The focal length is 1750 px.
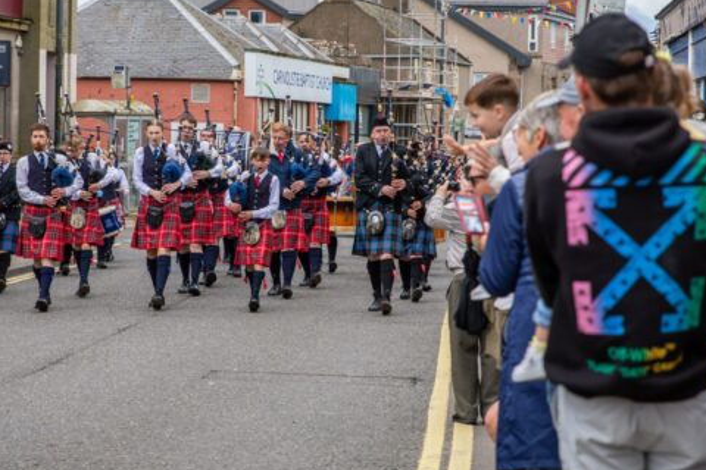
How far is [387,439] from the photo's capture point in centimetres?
997

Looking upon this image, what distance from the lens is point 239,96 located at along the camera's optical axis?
6453 cm

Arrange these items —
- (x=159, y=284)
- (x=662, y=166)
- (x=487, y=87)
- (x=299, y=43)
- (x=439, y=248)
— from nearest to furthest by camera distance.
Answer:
(x=662, y=166), (x=487, y=87), (x=159, y=284), (x=439, y=248), (x=299, y=43)

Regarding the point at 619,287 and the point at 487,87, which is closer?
the point at 619,287

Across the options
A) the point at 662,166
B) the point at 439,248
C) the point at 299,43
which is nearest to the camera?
the point at 662,166

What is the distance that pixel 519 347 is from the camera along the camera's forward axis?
5.35 meters

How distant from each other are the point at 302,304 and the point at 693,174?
14.6 m

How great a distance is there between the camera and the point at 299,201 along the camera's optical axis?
20192 millimetres

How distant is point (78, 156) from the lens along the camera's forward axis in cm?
2115

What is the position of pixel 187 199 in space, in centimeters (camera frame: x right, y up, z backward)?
(-181, 39, -1913)

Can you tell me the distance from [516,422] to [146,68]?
59.9 meters

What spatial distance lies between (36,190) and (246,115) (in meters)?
45.9

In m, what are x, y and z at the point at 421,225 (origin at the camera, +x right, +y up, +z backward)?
(0.73, 0.10, -18.80)

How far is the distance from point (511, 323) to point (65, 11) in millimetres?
39220

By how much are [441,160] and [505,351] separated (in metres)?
22.1

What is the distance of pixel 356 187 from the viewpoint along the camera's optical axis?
18702 mm

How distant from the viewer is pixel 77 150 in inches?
830

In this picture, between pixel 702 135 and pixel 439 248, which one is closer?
pixel 702 135

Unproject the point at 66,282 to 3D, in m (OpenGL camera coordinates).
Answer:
(-3.44, -0.58, -20.97)

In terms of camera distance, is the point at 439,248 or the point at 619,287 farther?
the point at 439,248

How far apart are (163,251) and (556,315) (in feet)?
47.0

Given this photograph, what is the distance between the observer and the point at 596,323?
423 cm

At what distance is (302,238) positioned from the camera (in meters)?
20.1
